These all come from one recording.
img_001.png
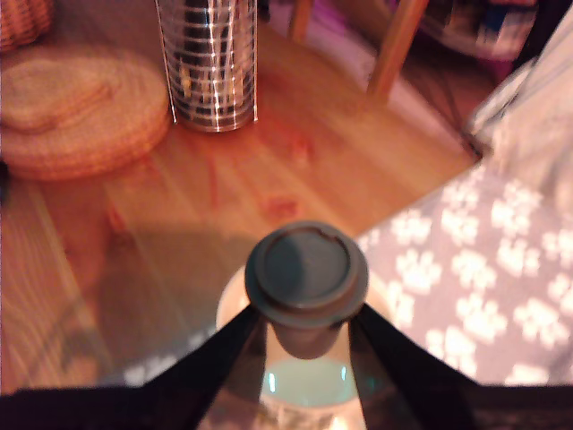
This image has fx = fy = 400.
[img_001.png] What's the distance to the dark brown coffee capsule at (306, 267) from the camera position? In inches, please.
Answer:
4.4
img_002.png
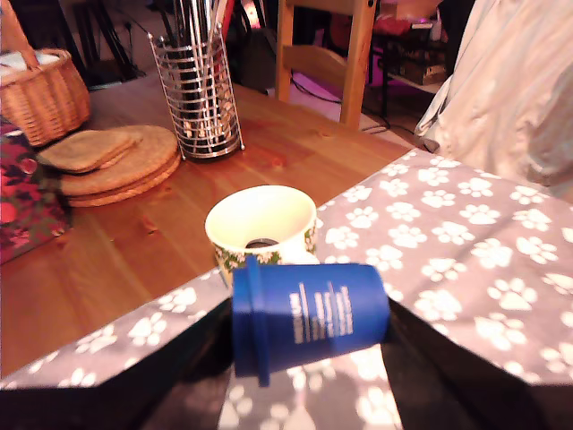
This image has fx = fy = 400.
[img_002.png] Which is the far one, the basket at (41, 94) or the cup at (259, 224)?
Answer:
basket
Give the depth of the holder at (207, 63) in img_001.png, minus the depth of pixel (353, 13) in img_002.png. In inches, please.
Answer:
-14.1
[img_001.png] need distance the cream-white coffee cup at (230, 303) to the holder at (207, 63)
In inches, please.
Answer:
10.1
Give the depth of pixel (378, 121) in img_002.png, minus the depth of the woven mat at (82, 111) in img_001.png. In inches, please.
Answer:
83.7
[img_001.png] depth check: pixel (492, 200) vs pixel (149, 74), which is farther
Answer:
pixel (149, 74)
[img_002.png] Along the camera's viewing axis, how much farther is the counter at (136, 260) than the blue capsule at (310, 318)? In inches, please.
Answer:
11.8
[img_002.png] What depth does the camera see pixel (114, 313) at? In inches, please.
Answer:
13.6
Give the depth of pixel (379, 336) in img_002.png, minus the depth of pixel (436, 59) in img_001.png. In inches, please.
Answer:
-88.0
